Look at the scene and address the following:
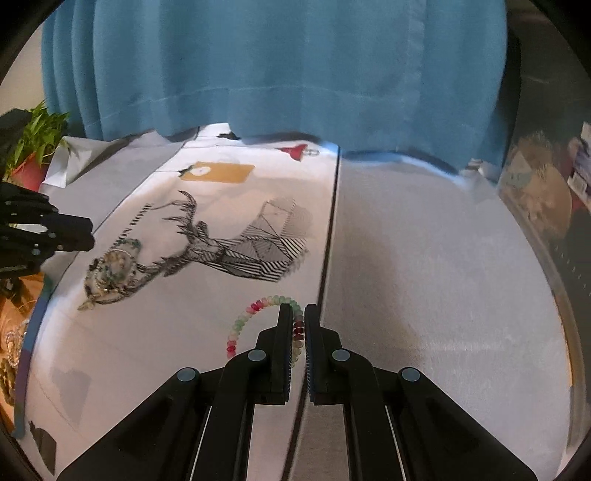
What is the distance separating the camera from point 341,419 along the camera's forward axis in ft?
0.380

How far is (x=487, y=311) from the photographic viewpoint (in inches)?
6.40

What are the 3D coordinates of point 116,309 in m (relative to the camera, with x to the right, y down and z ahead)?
(-0.168, 0.055, 0.158)

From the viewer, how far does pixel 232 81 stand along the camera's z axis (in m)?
0.298

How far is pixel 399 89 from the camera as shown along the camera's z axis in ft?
0.799

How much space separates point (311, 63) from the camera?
26.1 centimetres

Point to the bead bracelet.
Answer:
[255,309]

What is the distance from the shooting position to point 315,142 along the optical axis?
1.323ft

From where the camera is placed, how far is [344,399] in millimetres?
60

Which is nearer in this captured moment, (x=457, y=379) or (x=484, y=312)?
(x=457, y=379)

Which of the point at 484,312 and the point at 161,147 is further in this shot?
the point at 161,147

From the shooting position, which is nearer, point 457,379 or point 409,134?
point 457,379

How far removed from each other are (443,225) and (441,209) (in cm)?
3.9

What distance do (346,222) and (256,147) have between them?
247 millimetres

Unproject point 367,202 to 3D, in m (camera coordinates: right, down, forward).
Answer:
(0.088, -0.059, 0.271)

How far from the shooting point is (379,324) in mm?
163

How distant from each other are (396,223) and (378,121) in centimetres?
16.6

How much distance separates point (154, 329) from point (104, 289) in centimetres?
8.8
